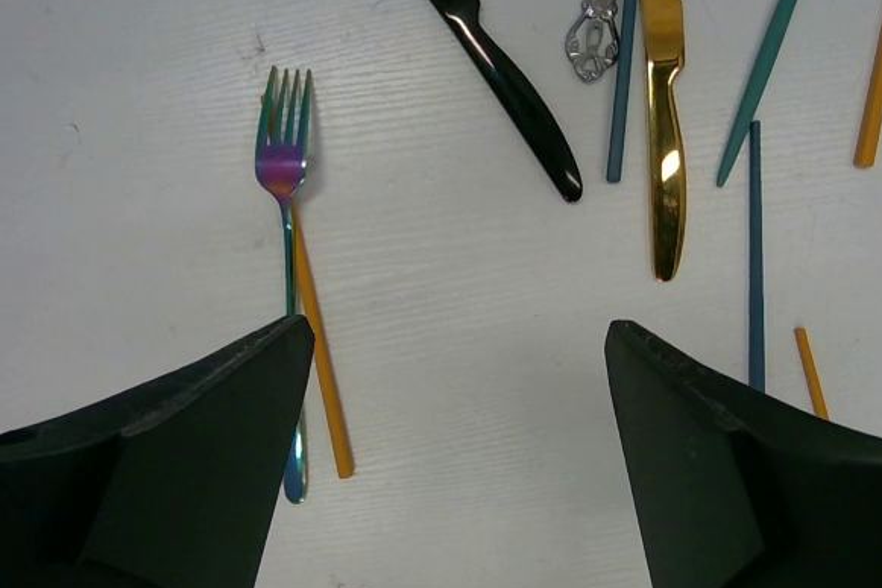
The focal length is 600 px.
1. Suppose the image is mirrored across its vertical midline. Is the iridescent purple-teal fork at [281, 132] then left or right of centre?
right
2. If someone accidentally deleted half the image and the gold knife at [662, 18] vanished, which half went, right or left?
right
3. Moving sideways at a steady speed, the iridescent purple-teal fork at [281, 132] would exit the picture slowest by heading which way, right or left?
right
4. Which direction, right or left, must x grow across the image so that the orange chopstick at [875, 105] gets a smaller x than the black knife at [548, 132]?
left
5. After rotating the picture a whole turn, is the gold knife at [662, 18] on the right or left of the orange chopstick at [875, 105]?
left
